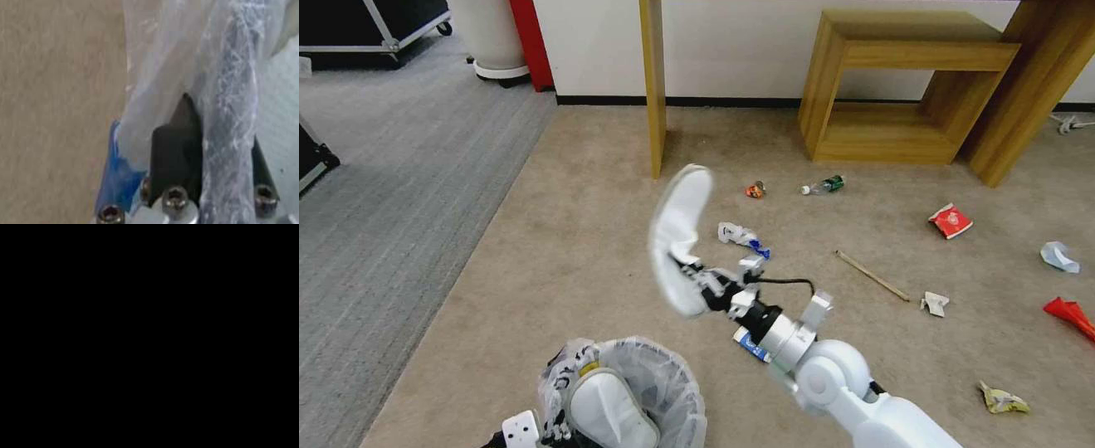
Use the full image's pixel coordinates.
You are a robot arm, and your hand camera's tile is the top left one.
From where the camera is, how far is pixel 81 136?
0.39 meters

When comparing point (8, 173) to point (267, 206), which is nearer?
point (267, 206)

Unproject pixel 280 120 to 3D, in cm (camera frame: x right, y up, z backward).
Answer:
(5.6, -0.3, -13.5)

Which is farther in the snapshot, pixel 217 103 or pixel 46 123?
pixel 46 123

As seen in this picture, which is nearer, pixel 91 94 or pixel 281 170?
pixel 281 170

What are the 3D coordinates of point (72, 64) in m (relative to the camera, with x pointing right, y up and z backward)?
(-0.097, 0.045, -0.419)

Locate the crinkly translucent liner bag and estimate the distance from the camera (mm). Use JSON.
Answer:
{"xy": [195, 16], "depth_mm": 111}

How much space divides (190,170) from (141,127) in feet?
0.15

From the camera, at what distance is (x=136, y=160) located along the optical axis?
0.16m

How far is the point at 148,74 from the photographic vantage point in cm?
13.7

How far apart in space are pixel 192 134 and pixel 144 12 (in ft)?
0.18

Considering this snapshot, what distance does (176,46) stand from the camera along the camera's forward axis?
12.1 cm

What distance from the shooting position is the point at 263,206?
92 millimetres

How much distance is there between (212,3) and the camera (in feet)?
0.34

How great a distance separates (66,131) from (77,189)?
5.6 centimetres

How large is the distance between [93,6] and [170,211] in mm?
392

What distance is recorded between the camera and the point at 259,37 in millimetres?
89

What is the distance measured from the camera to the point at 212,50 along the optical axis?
0.10 metres
